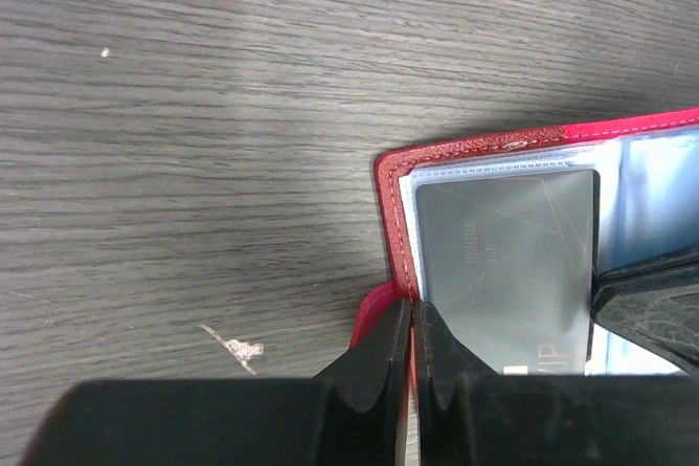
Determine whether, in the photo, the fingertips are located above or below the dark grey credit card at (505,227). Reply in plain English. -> The fingertips appear below the dark grey credit card at (505,227) in the photo.
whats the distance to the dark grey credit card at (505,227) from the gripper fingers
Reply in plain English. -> Straight-line range from the fingertips to the dark grey credit card: 0.041 m.
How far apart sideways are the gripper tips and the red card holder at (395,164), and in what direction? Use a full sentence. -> Centering the tool tip on the red card holder calls for a sideways translation of 0.004 m left.
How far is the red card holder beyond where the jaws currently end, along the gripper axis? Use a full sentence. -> To be level with the red card holder, the gripper must still advance 0.024 m.
